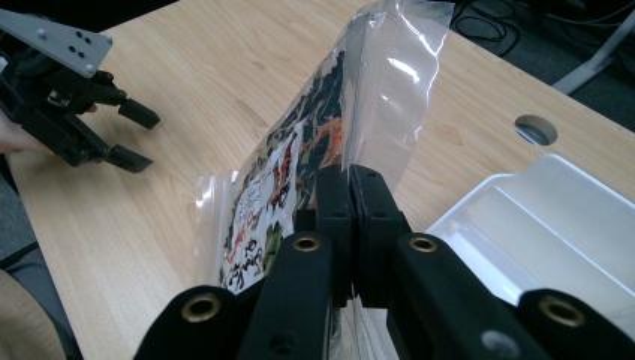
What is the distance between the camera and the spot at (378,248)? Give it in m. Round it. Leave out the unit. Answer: 0.08
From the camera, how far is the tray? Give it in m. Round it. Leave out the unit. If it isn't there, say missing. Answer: 0.27
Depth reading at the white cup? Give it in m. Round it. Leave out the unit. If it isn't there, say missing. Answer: missing
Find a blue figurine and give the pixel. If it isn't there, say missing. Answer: missing
